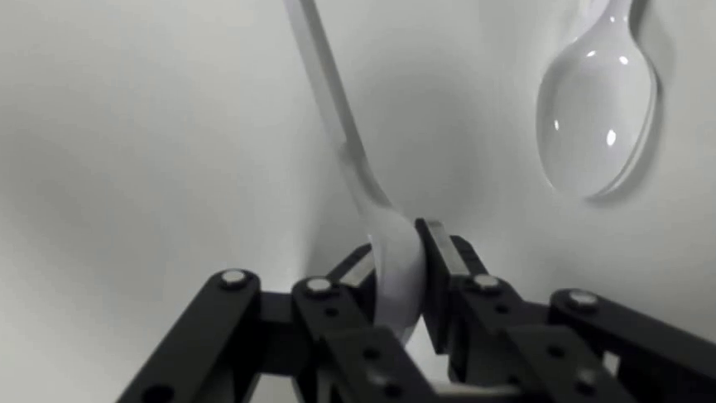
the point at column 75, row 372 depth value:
16.9 inches
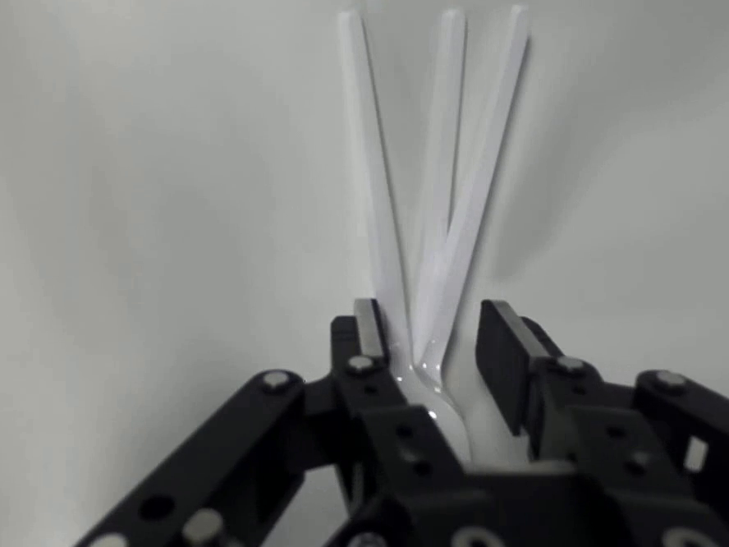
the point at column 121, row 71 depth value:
6.0 inches
